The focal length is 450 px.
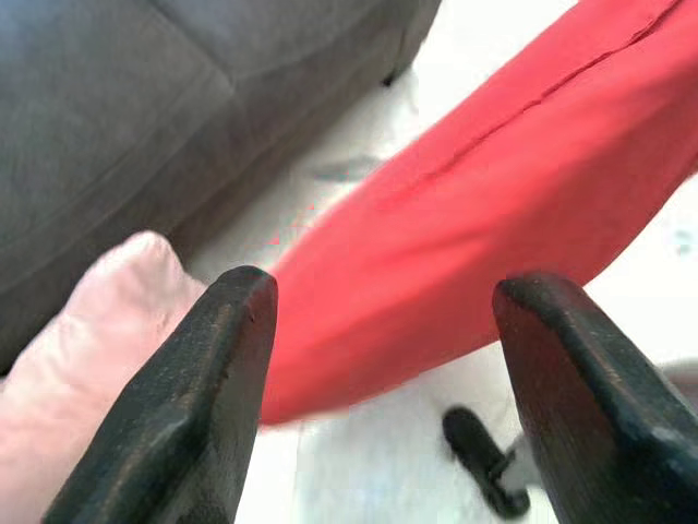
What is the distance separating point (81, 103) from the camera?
485 millimetres

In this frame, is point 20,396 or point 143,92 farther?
point 143,92

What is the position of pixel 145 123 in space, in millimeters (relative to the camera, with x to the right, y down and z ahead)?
(-247, -160, 523)

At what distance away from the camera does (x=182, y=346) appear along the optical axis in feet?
0.22

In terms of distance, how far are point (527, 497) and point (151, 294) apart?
0.59 meters

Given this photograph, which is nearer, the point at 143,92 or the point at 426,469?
the point at 143,92

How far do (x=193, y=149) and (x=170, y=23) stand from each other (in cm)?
15.7

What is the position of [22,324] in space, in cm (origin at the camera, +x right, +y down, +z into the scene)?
(-36.2, 7.3, 47.9)

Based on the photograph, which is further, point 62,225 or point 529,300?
point 62,225

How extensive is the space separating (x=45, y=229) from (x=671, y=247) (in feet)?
3.67

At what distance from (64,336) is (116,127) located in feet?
0.79

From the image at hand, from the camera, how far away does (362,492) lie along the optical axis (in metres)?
0.67

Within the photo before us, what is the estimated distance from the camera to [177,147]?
1.849ft

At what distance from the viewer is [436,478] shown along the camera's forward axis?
0.69m

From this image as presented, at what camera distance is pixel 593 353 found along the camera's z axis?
2.56 inches

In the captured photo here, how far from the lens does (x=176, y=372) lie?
61 mm

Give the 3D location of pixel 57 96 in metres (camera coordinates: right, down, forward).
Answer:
(-0.321, -0.176, 0.476)

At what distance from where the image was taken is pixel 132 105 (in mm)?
513

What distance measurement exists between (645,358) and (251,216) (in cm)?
87.7

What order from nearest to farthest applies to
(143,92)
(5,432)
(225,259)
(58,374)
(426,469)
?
1. (5,432)
2. (58,374)
3. (143,92)
4. (426,469)
5. (225,259)

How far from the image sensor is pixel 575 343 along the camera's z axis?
6.8 cm

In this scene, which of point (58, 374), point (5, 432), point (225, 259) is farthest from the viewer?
point (225, 259)

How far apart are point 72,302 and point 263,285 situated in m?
0.49
